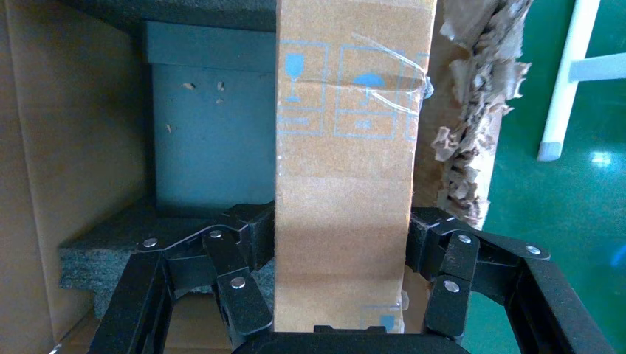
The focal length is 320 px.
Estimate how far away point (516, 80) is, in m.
0.13
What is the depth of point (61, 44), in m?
0.28
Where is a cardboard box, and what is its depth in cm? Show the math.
Location: (355, 42)
Edge pixels: (277, 164), (412, 166)
Size in pixels = √((412 − 277)² + (166 − 164)²) = 135 px
Actual size ≈ 4.9 cm
Depth = focal length × actual size ÷ size in pixels = 320 × 4.9 ÷ 135 = 11.6 cm
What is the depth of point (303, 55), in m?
0.11
